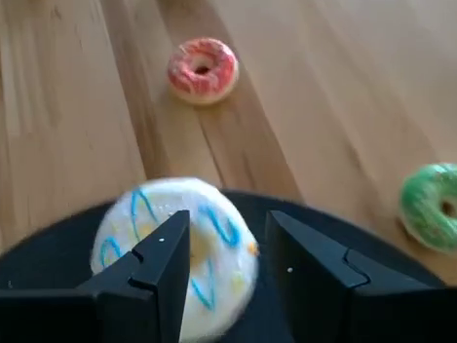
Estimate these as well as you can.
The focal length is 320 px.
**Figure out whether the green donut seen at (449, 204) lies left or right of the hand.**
right

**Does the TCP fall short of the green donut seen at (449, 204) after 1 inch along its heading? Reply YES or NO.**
YES

